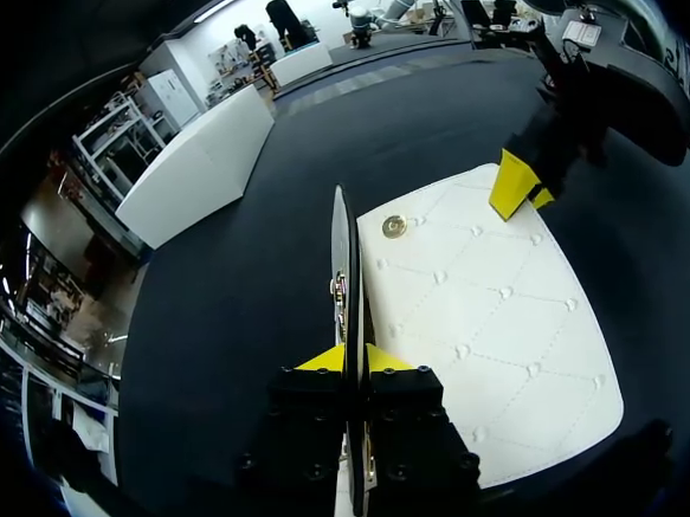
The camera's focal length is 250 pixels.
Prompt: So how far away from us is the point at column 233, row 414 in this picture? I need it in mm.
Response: 190 millimetres

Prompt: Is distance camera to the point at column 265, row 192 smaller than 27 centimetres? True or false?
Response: false

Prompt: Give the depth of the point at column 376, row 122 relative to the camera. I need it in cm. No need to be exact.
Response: 41 centimetres

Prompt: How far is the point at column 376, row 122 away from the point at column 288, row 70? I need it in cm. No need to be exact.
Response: 117 centimetres

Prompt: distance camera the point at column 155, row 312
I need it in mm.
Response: 337 millimetres

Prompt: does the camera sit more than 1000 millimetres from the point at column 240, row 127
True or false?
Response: false

